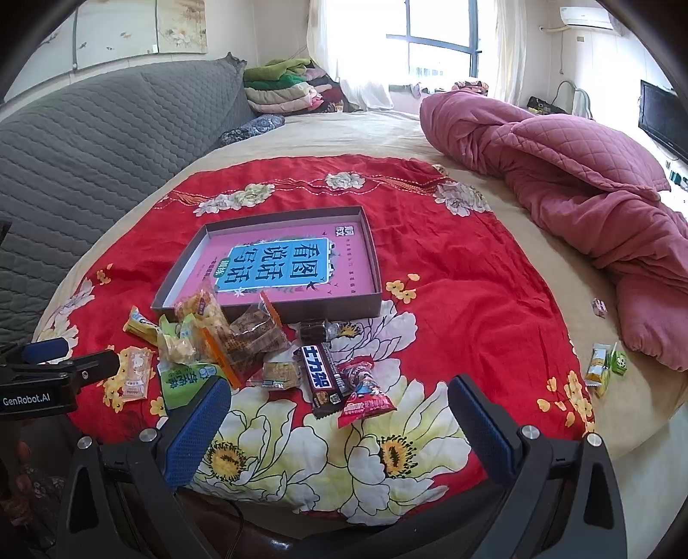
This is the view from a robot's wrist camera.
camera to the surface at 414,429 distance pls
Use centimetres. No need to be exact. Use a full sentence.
The z-distance from the camera to the surface at 414,429 is 20 centimetres.
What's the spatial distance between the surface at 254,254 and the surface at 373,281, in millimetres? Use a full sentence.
The distance of the surface at 254,254 from the surface at 373,281 is about 198 millimetres.
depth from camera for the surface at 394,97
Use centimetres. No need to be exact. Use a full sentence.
Seen from the camera, the surface at 394,97 lies at a depth of 211 centimetres.
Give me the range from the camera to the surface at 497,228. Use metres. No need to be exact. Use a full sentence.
The z-distance from the camera to the surface at 497,228 is 0.43 metres.
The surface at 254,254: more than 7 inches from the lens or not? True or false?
True.
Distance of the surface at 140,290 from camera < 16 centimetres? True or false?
False.
